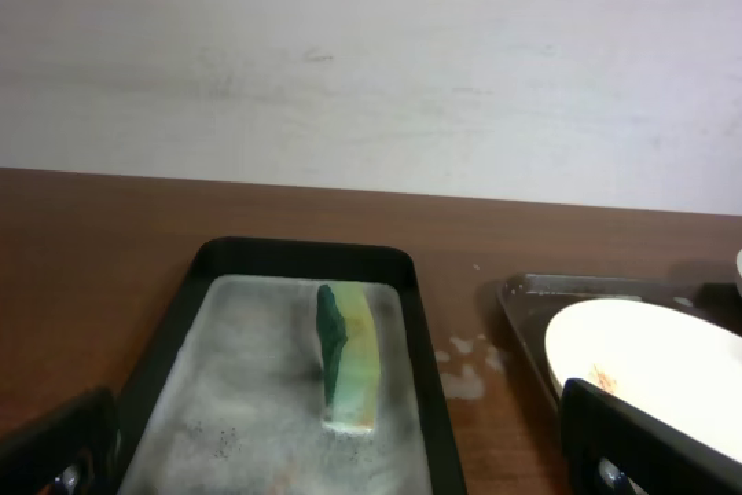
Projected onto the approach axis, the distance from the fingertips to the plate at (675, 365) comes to 8.0 inches.
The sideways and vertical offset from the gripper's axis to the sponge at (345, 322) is 0.1 inches to the right and 4.1 inches down.
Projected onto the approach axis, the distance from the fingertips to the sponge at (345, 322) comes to 6.9 inches.
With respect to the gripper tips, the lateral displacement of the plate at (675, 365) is 10.4 inches to the right.
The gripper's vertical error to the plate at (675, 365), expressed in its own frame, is 6.5 inches down.
